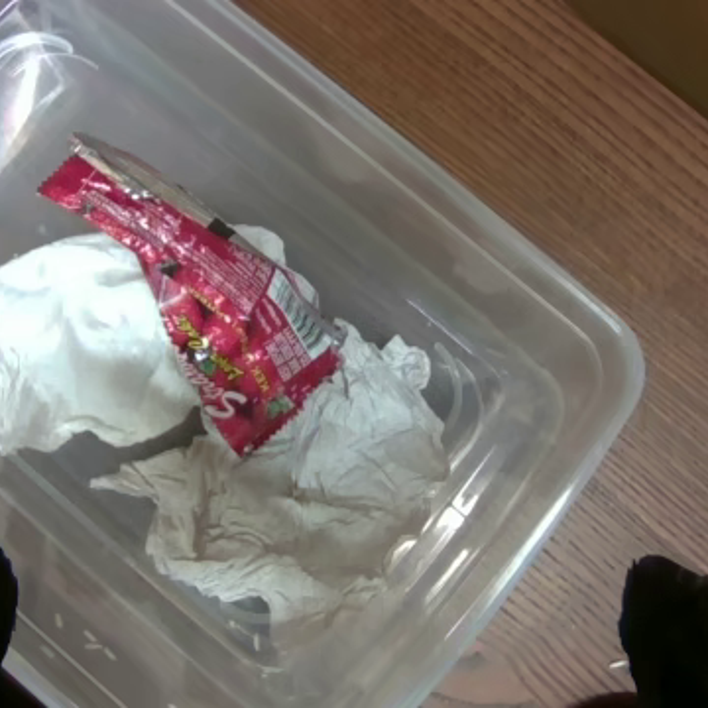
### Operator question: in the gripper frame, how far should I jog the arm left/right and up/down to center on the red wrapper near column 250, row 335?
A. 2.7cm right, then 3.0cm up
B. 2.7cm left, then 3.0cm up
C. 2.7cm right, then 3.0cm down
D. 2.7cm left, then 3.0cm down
D

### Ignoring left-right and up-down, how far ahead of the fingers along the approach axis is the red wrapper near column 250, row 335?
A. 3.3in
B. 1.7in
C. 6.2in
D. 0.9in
C

